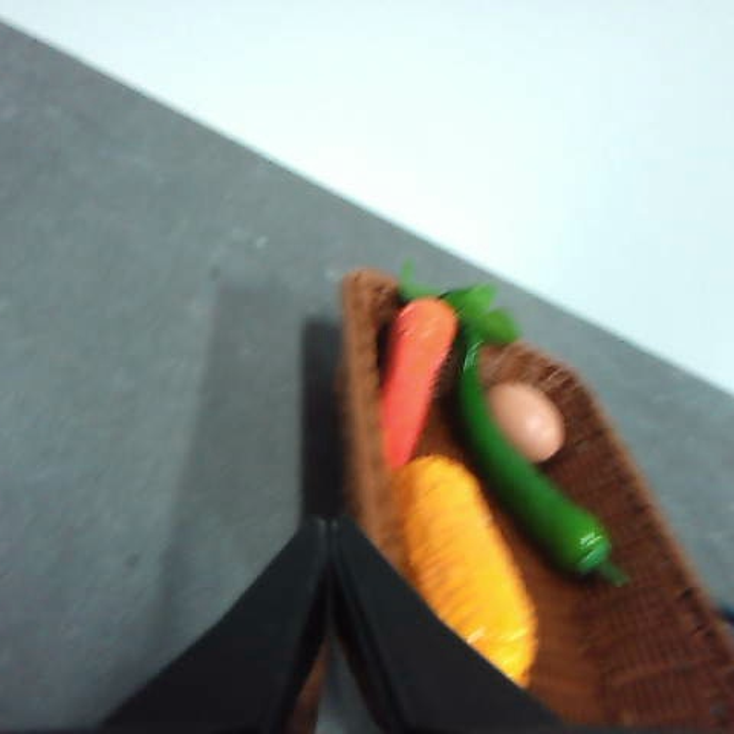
Suppose a lens blur is added that grows stronger with distance from the camera. Which of the carrot or the corn would be less blurred?
The corn.
With 12 o'clock as straight ahead, which is closer to the direction of the green pepper at (x=516, y=474) for a viewer in front of the camera looking back at it: 9 o'clock or 3 o'clock?
9 o'clock.
Sweeping left in the camera image, does the gripper travel away from or toward the carrot?
Away from.
